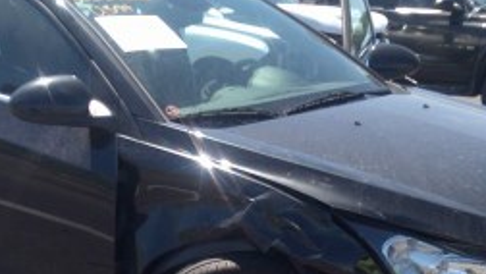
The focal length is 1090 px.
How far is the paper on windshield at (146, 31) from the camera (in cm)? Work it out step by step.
Endpoints: (95, 19), (186, 48)
True span: about 39.4 cm
Apparent span = sqrt((186 - 95)^2 + (48 - 19)^2) = 96 px
Depth = focal length * true span / apparent span = 1090 * 39.4 / 96 = 447.4 cm
